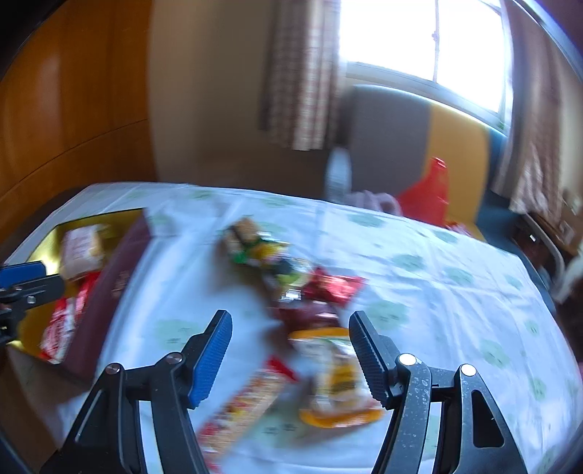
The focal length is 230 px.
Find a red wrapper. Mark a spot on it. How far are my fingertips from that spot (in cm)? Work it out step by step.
Where the fingertips would meet: at (291, 316), depth: about 12.9 cm
Red wrapper: at (332, 288), depth: about 24.4 cm
Ahead = object depth - fingertip depth = 24.4 - 12.9 = 11.5 cm
Right of the fingertips: about 4.7 cm
Down from the fingertips: about 0.2 cm
Distance = sqrt(ahead^2 + right^2 + down^2) = sqrt(11.5^2 + 4.7^2 + 0.2^2) = 12.4 cm
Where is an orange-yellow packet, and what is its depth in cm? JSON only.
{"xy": [341, 402], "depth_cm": 14.2}
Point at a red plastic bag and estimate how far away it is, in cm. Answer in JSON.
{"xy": [423, 203], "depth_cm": 58.9}
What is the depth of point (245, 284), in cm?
27.2
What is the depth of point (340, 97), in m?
0.877
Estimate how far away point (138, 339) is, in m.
0.188
